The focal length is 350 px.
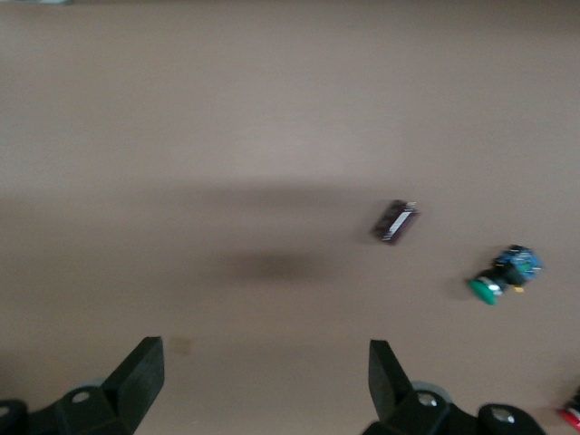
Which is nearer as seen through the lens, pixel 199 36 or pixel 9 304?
pixel 199 36

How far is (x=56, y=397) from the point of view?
1.556ft

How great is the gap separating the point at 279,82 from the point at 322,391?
1.325 ft

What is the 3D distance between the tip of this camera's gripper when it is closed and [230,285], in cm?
29.6

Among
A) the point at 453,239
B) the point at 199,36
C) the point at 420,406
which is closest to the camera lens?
the point at 420,406

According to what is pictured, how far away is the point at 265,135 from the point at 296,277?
0.596ft

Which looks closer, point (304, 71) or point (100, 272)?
point (304, 71)

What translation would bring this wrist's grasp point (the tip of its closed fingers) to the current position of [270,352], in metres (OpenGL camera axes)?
(-0.018, -0.117, -0.300)

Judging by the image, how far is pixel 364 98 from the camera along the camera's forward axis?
41.6 cm

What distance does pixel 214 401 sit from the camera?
475 mm

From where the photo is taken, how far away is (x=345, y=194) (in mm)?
433

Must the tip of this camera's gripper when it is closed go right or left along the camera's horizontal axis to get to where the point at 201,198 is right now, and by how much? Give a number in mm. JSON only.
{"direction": "left", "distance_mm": 101}

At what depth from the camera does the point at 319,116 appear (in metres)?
0.419

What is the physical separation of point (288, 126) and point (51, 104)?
0.287 metres

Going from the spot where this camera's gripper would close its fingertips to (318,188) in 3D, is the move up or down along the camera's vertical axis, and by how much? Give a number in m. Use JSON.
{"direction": "up", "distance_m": 0.097}

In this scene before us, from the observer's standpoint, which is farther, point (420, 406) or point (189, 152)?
point (189, 152)

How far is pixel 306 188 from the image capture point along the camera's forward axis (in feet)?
1.417

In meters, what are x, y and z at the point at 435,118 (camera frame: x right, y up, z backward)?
(0.172, 0.121, -0.419)

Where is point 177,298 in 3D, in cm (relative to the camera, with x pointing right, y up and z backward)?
(-14.9, -10.3, -45.3)

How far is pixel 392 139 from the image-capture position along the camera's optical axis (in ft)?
1.388

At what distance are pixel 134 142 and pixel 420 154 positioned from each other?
347 millimetres

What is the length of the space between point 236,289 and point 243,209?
0.104 meters

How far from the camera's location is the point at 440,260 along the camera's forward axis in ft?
1.462

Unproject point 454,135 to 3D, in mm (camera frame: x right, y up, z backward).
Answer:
(196, 101, -422)

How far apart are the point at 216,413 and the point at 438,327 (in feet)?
1.057

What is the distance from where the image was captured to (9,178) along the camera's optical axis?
431 millimetres

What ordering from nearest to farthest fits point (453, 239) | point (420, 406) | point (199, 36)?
point (420, 406) → point (199, 36) → point (453, 239)
